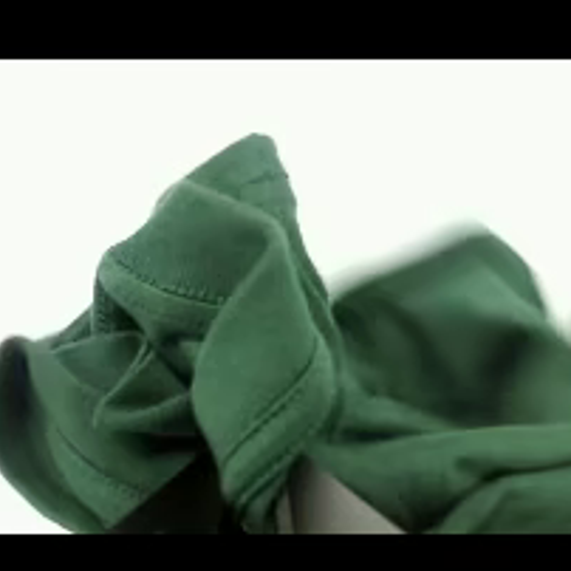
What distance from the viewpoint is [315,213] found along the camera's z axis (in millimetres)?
359

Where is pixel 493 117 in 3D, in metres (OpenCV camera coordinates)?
(0.101, -0.082, 0.333)

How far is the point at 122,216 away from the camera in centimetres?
39.5

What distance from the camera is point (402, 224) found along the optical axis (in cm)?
34.7

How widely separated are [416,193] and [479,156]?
3.4 centimetres

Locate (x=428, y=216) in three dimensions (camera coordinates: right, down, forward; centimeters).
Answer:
(7.3, -3.5, 34.2)

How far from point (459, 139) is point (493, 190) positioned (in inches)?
1.21

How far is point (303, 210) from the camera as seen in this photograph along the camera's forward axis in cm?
36.2

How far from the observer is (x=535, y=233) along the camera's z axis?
32.8cm

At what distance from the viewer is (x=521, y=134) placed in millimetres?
329

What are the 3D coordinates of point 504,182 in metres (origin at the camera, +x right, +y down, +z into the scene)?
(0.107, -0.050, 0.332)

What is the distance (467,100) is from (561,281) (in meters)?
0.100

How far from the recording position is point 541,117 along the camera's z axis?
1.073 feet

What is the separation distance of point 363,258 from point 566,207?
10.0 centimetres

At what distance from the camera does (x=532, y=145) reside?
12.92 inches

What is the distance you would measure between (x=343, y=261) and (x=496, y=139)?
9.5 cm

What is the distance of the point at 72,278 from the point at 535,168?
0.275 meters

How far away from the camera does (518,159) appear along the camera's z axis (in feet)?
1.083
